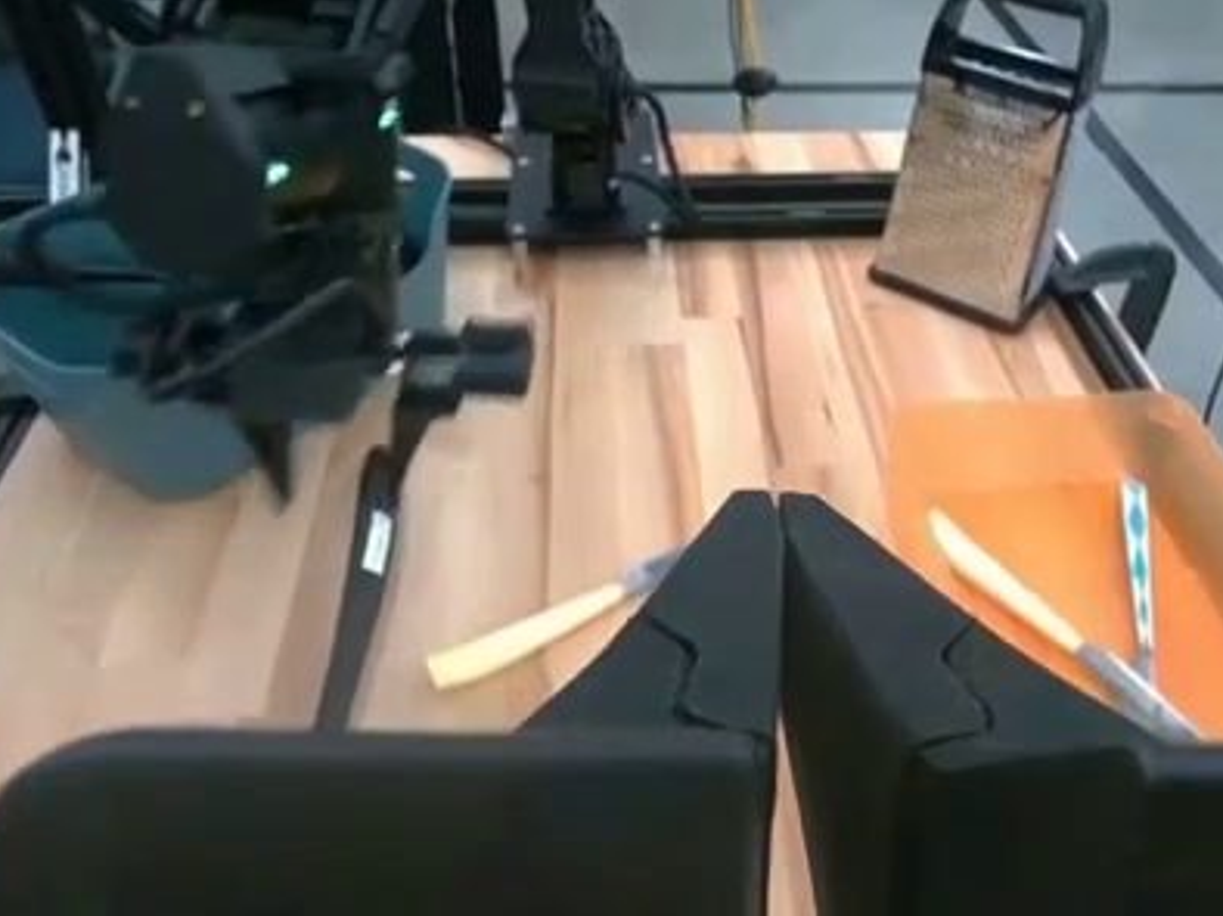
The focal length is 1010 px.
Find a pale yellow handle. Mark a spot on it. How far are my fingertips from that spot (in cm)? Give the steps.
Where the fingertips would meet: at (789, 536), depth: about 10.9 cm
Pale yellow handle: at (470, 662), depth: about 51.5 cm
Ahead = object depth - fingertip depth = 51.5 - 10.9 = 40.6 cm
Right of the fingertips: about -12.4 cm
Down from the fingertips: about 13.4 cm
Total distance = sqrt(ahead^2 + right^2 + down^2) = sqrt(40.6^2 + (-12.4)^2 + 13.4^2) = 44.5 cm
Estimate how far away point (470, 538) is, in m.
0.59
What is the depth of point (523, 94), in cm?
72.9
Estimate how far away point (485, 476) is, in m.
0.63
